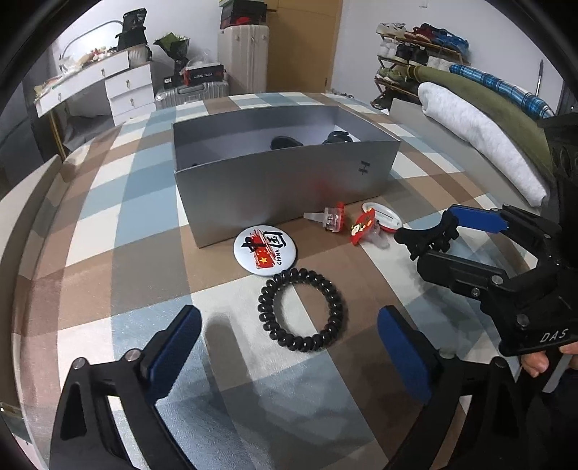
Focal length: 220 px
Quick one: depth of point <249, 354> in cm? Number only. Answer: 11.0
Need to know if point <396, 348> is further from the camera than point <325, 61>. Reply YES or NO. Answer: NO
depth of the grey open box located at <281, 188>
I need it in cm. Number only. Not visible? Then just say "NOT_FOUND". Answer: 14.6
